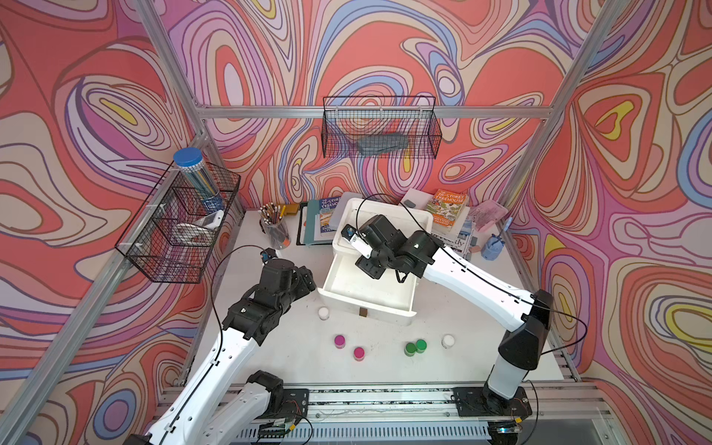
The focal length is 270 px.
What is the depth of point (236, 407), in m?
0.559
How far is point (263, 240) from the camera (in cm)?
111.5
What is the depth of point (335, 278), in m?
0.826
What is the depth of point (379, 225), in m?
0.561
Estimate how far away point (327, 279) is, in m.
0.752
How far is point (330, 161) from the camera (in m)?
1.085
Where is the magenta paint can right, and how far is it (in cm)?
(359, 353), 80.9 cm
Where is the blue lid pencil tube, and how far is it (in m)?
(190, 160), 0.702 m
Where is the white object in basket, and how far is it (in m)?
(210, 221), 0.738 m
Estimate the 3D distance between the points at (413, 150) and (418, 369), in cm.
76.8
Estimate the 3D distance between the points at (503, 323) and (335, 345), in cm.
52.7
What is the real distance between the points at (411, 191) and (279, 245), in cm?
59.5
